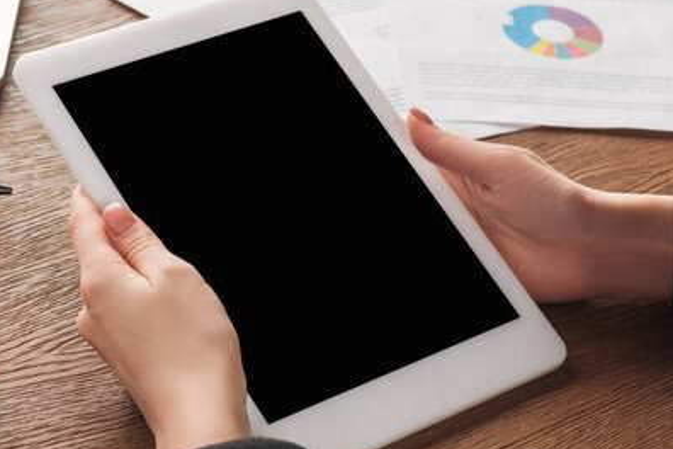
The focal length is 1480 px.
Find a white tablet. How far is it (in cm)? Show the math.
Location: (294, 213)
Opposite edges: (116, 29), (478, 402)
Size in the image = sqrt((478 - 116)**2 + (402 - 29)**2) = 520 px
Real size ~ 23.1 cm
Depth = focal length * real size / size in the image = 1480 * 23.1 / 520 = 65.7 cm
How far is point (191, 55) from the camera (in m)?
0.68
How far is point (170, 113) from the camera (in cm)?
66.3
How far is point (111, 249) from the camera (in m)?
0.63
